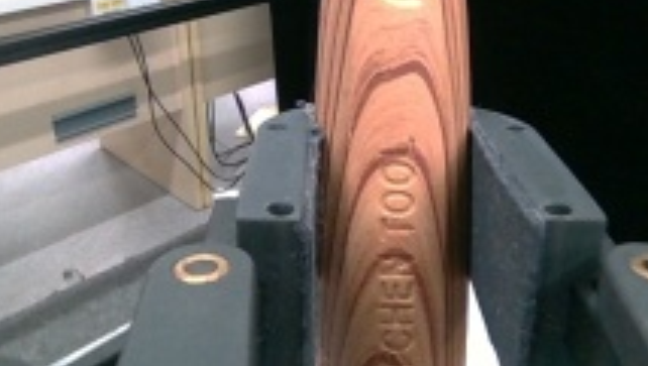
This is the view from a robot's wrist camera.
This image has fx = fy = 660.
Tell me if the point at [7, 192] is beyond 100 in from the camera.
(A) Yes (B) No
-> B
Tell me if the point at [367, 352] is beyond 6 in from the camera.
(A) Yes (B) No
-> B
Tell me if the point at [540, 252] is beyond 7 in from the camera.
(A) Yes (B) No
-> B
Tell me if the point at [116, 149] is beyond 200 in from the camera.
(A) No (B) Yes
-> A
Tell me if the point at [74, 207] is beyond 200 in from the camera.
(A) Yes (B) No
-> B
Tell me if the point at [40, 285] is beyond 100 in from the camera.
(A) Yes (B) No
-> B
